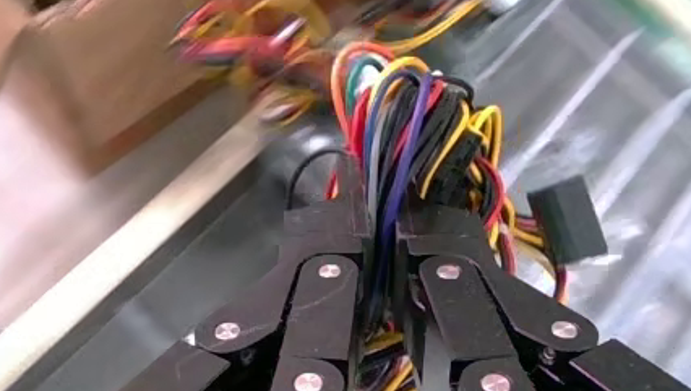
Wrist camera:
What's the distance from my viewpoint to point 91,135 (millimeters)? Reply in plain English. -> The z-distance from the camera to point 91,135 is 481 millimeters.
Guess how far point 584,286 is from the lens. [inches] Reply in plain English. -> The depth of point 584,286 is 23 inches.
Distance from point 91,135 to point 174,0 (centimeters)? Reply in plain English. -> distance from point 174,0 to point 91,135 is roughly 11 centimeters
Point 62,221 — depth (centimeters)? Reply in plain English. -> In this image, the depth of point 62,221 is roughly 61 centimeters.
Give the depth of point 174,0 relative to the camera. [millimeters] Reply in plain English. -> The z-distance from the camera to point 174,0 is 440 millimeters.
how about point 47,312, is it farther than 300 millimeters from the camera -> yes
